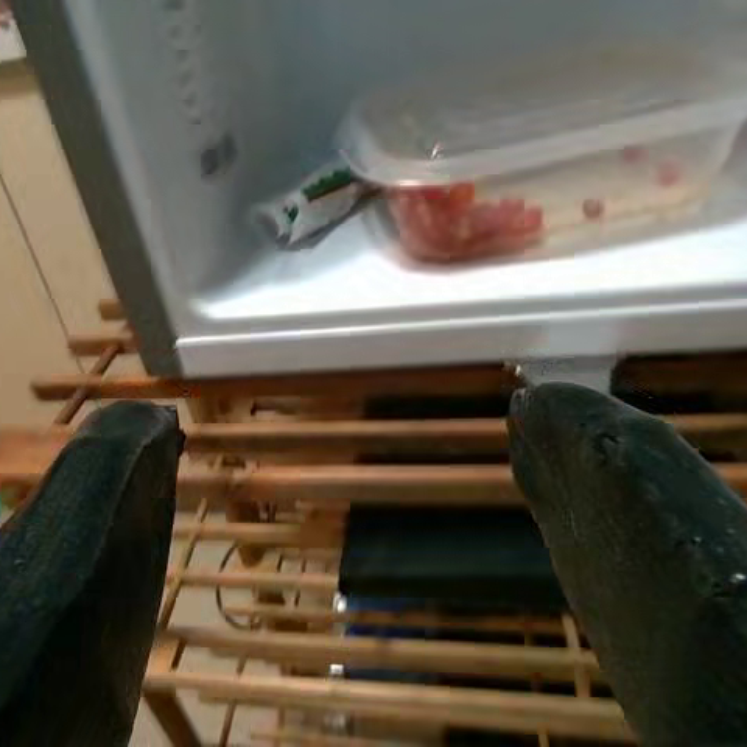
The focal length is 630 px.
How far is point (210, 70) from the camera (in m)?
0.35
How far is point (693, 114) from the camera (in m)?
0.27
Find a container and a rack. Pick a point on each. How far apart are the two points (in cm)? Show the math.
Container: at (492, 162), depth ~ 27.3 cm
Rack: at (271, 475), depth ~ 26.1 cm
Gap across the image ~ 16.5 cm
Depth gap = 27.3 - 26.1 = 1.2 cm
Straight-line distance = sqrt(gap across the image**2 + depth gap**2) = sqrt(16.5**2 + 1.2**2) = 16.5 cm
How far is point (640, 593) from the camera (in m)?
0.07
